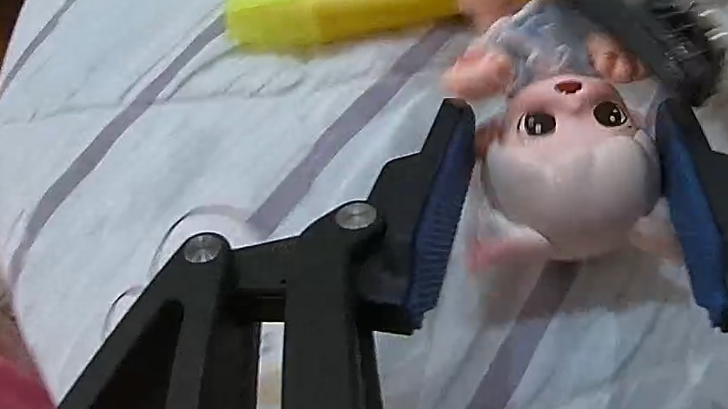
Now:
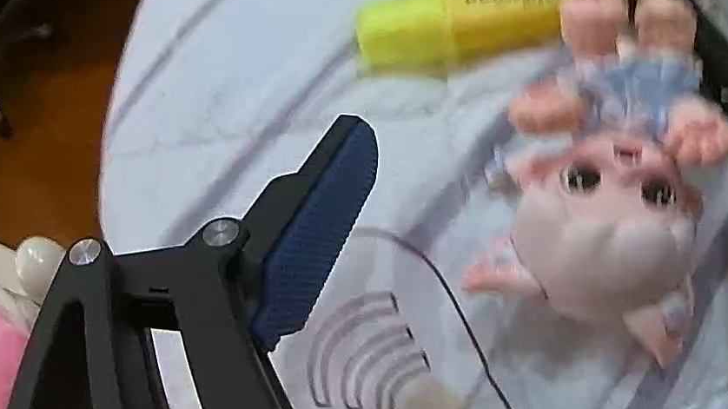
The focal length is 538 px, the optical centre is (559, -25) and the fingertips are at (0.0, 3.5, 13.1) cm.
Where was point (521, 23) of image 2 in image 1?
[385, 9]
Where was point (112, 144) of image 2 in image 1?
out of view
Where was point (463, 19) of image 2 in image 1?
[326, 2]
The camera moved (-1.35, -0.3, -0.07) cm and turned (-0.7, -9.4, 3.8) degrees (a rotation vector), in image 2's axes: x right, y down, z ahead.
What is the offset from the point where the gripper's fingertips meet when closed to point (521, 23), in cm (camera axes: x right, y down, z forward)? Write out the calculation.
In image 1: (385, 9)
Lens distortion: too large to triangulate
Depth ≈ 15.5 cm
Right of the camera = (x − centre x) × depth ÷ focal length = (521 − 559) × 15.5 ÷ 538 = -1.1 cm
Down from the camera = (y − centre y) × depth ÷ focal length = (23 − (-25)) × 15.5 ÷ 538 = 1.4 cm
From the fingertips = (right, down, depth) − fingertips = (-1.1, 1.4, 15.5) − (0.0, 3.5, 13.1) = (-1.1, -2.1, 2.4) cm
If I closed now, would that point be between the fingertips? no
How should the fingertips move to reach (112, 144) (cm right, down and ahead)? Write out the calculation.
In image 1: out of view, so can't triangulate
Depth ≈ 13.6 cm
Right of the camera ≈ -16.2 cm
Down from the camera ≈ 6.1 cm
From the fingertips = (right, down, depth) − fingertips = (-16.2, 6.1, 13.6) − (0.0, 3.5, 13.1) = (-16.2, 2.6, 0.5) cm
If I closed now, would that point be between the fingertips? no
